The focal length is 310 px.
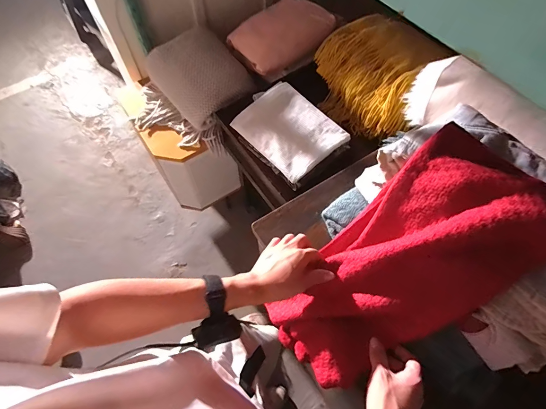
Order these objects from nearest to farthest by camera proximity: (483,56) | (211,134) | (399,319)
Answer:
(483,56), (399,319), (211,134)

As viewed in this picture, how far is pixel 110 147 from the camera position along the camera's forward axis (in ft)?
6.430

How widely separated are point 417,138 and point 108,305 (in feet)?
1.702

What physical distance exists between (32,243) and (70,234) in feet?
0.602

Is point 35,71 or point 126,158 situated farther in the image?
point 35,71

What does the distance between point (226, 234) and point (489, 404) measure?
1.577 metres

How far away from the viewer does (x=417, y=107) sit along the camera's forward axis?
0.740 m

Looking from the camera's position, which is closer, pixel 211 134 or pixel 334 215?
pixel 334 215

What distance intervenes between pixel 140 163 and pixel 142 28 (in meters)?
0.919

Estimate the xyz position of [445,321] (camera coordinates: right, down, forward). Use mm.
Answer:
(255, 174, 475)

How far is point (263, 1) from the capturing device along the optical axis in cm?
147.2

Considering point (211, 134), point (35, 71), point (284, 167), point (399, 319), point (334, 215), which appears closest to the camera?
point (399, 319)

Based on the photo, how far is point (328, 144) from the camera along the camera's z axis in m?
0.825

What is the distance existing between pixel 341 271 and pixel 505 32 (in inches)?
15.85

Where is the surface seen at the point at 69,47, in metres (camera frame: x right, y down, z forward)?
(-1.485, -1.141, 2.174)

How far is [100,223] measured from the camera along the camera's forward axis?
5.717ft

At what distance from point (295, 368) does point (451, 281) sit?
115.7 cm

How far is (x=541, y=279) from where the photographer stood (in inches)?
17.18

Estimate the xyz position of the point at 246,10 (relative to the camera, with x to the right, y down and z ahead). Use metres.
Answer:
(-0.128, -0.925, 1.465)

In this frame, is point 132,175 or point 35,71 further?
point 35,71

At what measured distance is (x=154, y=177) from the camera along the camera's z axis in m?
1.905

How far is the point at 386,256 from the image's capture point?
0.483m

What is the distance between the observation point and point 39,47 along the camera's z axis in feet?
6.722
